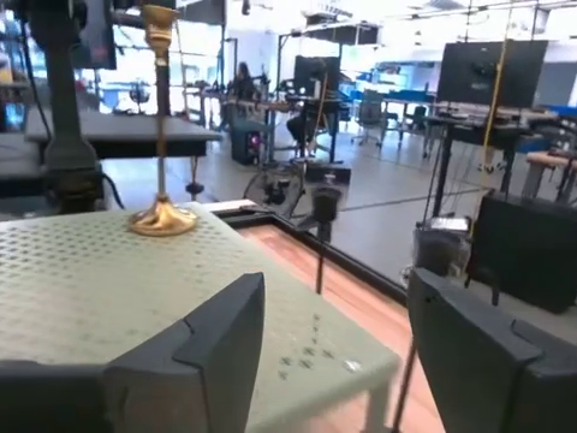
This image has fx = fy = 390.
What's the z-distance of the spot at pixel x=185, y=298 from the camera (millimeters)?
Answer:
280 millimeters.
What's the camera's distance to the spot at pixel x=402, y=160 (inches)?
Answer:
218.9 inches.
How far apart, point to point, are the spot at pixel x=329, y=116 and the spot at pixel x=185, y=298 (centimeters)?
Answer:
488.1 centimeters.
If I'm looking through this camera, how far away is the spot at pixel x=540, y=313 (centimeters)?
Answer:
220.9 centimeters.
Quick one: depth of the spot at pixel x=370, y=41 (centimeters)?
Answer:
478.2 centimeters.
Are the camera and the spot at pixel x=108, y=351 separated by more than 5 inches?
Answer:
Yes.
